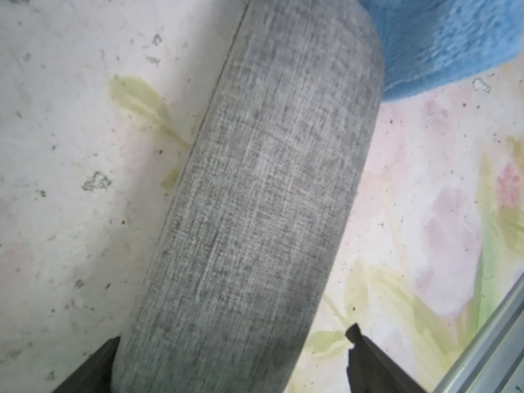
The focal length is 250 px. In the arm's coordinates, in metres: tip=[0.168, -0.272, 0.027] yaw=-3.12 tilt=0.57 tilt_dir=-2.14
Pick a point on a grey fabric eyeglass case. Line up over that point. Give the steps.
Grey fabric eyeglass case: pixel (208, 353)
Going straight down, the gripper lands at: (238, 353)
Error right in the picture ~ -0.015 m
Error up in the picture ~ 0.011 m
Picture right, in the arm's axes = (cos(yaw), sin(yaw)) = (cos(-3.12), sin(-3.12)) = (-1.000, -0.022)
Picture up, in the arm's axes = (-sin(yaw), cos(yaw)) = (0.022, -1.000)
Move = error right * picture right + error up * picture up = -0.015 * (-1.000, -0.022) + 0.011 * (0.022, -1.000) = (0.015, -0.011) m
Target = tip + move = (0.168, -0.272) + (0.015, -0.011) = (0.183, -0.283) m
Distance to move = sqrt(0.015**2 + (-0.011)**2) = 0.019 m
Already lined up (within 0.02 m)? 0.019 < 0.02, so yes
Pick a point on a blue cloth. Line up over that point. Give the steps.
Blue cloth: pixel (449, 33)
Going straight down, the gripper lands at: (238, 353)
Error right in the picture ~ 0.070 m
Error up in the picture ~ 0.110 m
Picture right, in the arm's axes = (cos(yaw), sin(yaw)) = (cos(-3.12), sin(-3.12)) = (-1.000, -0.022)
Picture up, in the arm's axes = (-sin(yaw), cos(yaw)) = (0.022, -1.000)
Move = error right * picture right + error up * picture up = 0.070 * (-1.000, -0.022) + 0.110 * (0.022, -1.000) = (-0.068, -0.112) m
Target = tip + move = (0.168, -0.272) + (-0.068, -0.112) = (0.100, -0.384) m
Distance to move = sqrt((-0.068)**2 + (-0.112)**2) = 0.131 m
Already lined up (within 0.02 m)? 0.131 >= 0.02, so no
